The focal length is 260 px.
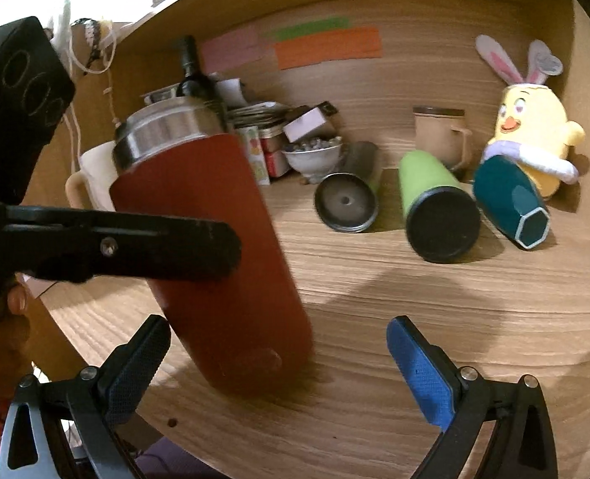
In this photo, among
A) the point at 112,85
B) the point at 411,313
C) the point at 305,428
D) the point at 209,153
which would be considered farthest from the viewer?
the point at 112,85

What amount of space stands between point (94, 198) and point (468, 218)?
18.48 inches

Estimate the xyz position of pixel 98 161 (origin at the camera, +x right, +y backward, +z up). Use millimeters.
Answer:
(-297, -298, 123)

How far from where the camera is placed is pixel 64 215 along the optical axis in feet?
0.152

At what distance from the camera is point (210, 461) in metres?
0.083

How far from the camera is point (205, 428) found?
3.94 inches

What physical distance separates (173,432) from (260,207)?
0.125m

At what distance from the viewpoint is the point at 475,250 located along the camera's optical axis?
0.196 metres

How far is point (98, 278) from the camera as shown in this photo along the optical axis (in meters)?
0.250

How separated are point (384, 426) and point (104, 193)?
1.421ft

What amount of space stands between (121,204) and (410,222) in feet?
0.606

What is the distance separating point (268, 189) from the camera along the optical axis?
0.428 m

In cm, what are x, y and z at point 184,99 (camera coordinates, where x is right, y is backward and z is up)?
(-3.9, -7.8, 5.2)

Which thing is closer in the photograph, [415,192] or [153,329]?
[153,329]

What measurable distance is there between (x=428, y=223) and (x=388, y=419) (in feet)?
0.462

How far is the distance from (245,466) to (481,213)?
328 mm

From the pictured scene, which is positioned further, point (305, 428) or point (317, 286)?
point (317, 286)

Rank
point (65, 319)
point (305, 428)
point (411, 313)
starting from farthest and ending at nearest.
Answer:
point (65, 319) > point (411, 313) > point (305, 428)

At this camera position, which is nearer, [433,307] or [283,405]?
[283,405]

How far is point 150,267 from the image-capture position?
6.4 centimetres

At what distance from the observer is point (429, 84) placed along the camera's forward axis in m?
0.351

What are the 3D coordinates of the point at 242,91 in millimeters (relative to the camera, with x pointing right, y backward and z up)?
(-88, -389, 259)

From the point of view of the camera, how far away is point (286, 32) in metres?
0.388
